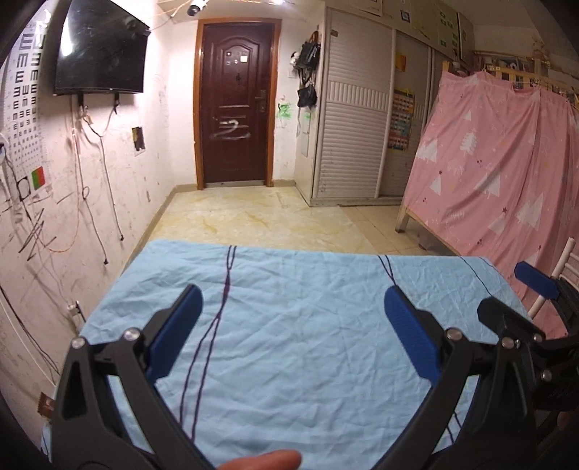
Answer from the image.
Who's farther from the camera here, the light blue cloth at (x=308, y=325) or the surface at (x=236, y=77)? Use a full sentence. When the light blue cloth at (x=308, y=325) and the surface at (x=236, y=77) are compared by camera distance, the farther is the surface at (x=236, y=77).
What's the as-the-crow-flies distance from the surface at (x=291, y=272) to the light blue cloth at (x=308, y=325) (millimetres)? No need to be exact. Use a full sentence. The 3D distance between the surface at (x=291, y=272) and the light blue cloth at (x=308, y=325) comes to 78 mm.
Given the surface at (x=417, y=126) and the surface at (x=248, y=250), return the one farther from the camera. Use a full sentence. Of the two, the surface at (x=417, y=126) and the surface at (x=248, y=250), the farther is the surface at (x=417, y=126).
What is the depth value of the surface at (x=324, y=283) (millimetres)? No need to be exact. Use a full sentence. Along the camera's viewing axis, the surface at (x=324, y=283) is 251 mm out.
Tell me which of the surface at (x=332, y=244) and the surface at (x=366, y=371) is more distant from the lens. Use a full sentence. Comparing the surface at (x=332, y=244) with the surface at (x=366, y=371), the object at greater depth is the surface at (x=332, y=244).
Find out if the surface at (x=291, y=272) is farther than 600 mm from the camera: No
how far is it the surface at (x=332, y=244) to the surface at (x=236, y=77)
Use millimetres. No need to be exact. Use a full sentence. Taking depth into account, the surface at (x=332, y=244) and the surface at (x=236, y=77) are 2003 mm apart.
